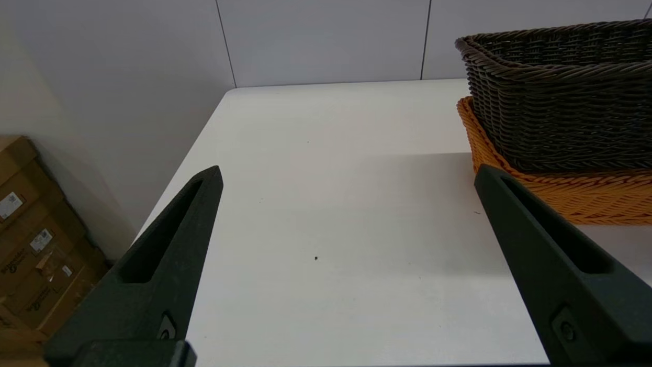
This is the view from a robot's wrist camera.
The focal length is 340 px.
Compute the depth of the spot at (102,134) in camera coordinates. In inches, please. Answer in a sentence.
Relative to the camera, the spot at (102,134) sits at a depth of 33.0 inches.

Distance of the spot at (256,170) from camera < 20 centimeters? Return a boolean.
false

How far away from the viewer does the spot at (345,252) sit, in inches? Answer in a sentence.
Seen from the camera, the spot at (345,252) lies at a depth of 14.6 inches.

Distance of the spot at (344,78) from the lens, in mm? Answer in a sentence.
The distance between the lens and the spot at (344,78) is 727 millimeters.

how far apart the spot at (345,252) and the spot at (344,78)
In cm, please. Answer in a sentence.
The actual distance between the spot at (345,252) and the spot at (344,78) is close to 46.6 centimeters.

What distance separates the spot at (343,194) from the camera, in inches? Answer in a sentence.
Relative to the camera, the spot at (343,194) sits at a depth of 17.5 inches.

